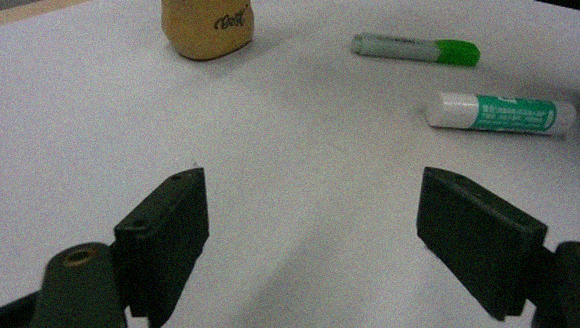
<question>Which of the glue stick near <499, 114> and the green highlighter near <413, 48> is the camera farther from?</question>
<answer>green highlighter</answer>
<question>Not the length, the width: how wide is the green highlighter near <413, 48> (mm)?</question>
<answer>21</answer>
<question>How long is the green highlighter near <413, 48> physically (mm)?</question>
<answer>123</answer>
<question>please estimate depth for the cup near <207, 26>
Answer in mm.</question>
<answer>245</answer>
